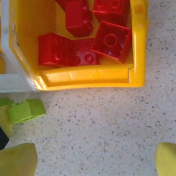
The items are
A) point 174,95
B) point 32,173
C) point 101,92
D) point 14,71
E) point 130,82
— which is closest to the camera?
point 32,173

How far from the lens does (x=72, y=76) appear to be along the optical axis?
188mm

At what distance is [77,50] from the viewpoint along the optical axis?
0.665 feet

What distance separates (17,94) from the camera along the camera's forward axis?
0.832 ft

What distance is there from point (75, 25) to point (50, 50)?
0.133 feet

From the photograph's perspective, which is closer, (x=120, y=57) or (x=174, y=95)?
(x=120, y=57)

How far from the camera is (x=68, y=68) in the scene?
184mm

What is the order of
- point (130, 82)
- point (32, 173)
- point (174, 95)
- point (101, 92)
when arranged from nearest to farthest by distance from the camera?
point (32, 173)
point (130, 82)
point (174, 95)
point (101, 92)

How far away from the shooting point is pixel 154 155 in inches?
7.78

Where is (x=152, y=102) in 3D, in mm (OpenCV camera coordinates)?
(73, 17, 201)

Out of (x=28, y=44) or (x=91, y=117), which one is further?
(x=91, y=117)

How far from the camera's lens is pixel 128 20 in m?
0.203

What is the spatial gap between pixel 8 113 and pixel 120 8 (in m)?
0.175

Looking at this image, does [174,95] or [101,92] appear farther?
[101,92]

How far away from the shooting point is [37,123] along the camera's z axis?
0.243 metres

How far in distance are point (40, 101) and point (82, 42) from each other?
96 mm

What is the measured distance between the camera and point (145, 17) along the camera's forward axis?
134 millimetres

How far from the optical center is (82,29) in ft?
0.658

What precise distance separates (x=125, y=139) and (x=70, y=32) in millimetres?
139

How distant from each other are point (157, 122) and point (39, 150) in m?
0.154

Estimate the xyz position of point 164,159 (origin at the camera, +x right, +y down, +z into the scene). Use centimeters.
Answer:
(3.6, 3.3, 8.2)

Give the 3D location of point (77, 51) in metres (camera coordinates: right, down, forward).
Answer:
(-0.012, -0.041, 0.203)

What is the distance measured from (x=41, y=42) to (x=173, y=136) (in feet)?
0.574
